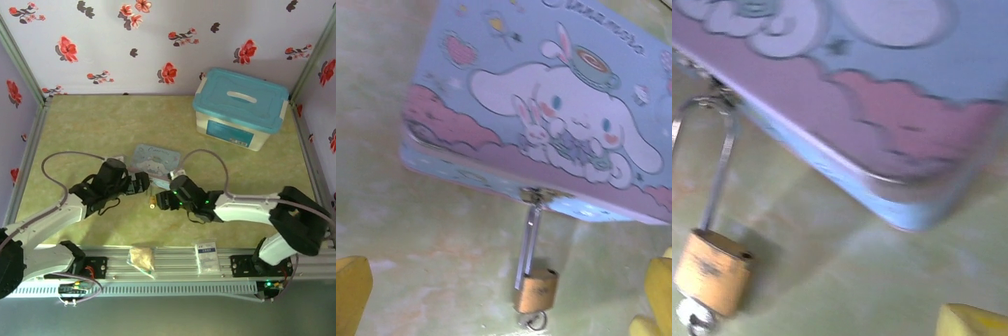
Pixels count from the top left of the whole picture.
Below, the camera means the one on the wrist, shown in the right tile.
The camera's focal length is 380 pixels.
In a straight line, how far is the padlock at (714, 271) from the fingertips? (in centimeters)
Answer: roughly 6.3 centimeters
